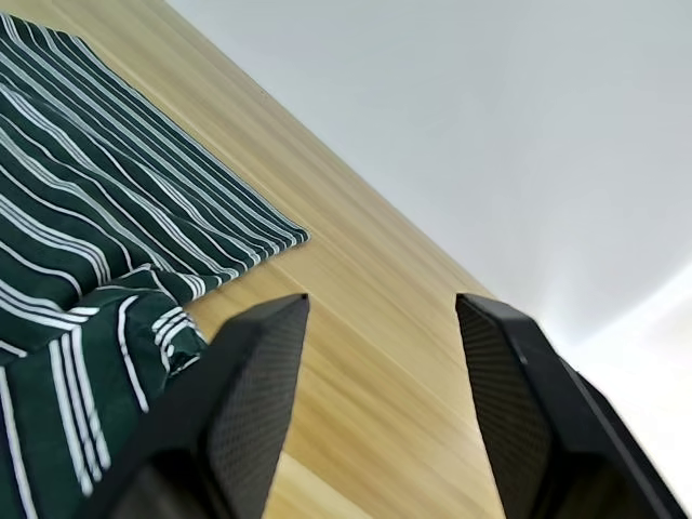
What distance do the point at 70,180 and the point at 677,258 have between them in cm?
91.5

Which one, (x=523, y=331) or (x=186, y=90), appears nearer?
(x=523, y=331)

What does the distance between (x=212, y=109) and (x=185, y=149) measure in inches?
5.22

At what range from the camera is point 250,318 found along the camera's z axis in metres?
0.077

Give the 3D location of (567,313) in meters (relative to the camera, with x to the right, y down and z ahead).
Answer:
(0.462, 0.069, 0.704)

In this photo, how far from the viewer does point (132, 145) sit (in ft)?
0.967

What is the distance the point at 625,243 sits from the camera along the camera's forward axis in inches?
25.24

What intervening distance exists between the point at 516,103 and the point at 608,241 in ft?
1.075

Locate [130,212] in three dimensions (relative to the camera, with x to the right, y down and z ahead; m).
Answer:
(-0.156, -0.048, 0.232)

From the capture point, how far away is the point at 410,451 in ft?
0.824

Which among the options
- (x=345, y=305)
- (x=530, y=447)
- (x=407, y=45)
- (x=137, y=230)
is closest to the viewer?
(x=530, y=447)

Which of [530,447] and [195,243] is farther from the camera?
[195,243]

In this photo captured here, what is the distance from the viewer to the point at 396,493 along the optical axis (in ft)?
0.713

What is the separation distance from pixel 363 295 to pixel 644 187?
60.1cm

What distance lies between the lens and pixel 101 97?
31.4cm

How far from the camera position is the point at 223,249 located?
272mm

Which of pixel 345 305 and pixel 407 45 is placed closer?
pixel 345 305

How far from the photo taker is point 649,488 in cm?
4.6

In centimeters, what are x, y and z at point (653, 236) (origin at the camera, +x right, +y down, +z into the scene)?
(58.0, -8.5, 62.6)

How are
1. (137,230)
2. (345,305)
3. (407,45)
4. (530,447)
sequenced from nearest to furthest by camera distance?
(530,447) < (137,230) < (345,305) < (407,45)

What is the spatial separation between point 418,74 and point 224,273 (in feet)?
1.679

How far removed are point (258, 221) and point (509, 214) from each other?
20.13 inches

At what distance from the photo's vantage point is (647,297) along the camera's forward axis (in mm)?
664
